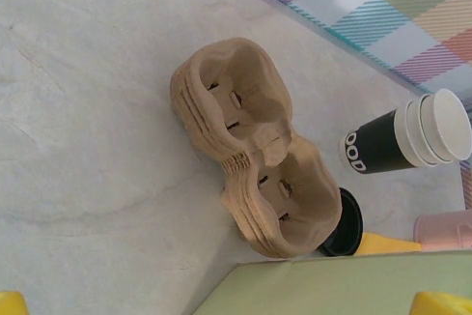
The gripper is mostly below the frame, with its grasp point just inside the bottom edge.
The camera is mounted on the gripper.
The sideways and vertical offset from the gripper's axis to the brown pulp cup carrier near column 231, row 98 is 1.6 centimetres to the right and 3.5 centimetres down.
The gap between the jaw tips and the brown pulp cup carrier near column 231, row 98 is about 32.3 centimetres.
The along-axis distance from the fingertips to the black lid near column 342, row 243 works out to 31.9 centimetres.
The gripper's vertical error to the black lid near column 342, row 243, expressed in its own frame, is 21.9 centimetres down.
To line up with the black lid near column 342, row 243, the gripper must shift right.
